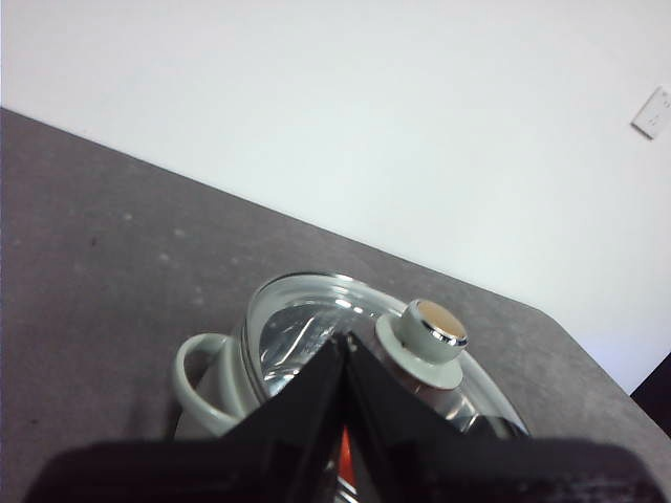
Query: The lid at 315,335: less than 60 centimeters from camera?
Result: Yep.
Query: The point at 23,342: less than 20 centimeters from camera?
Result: Nope.
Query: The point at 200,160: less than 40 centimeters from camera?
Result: Nope.
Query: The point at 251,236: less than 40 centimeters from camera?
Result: Nope.
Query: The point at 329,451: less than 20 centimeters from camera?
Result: Yep.
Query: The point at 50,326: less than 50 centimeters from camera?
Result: Yep.
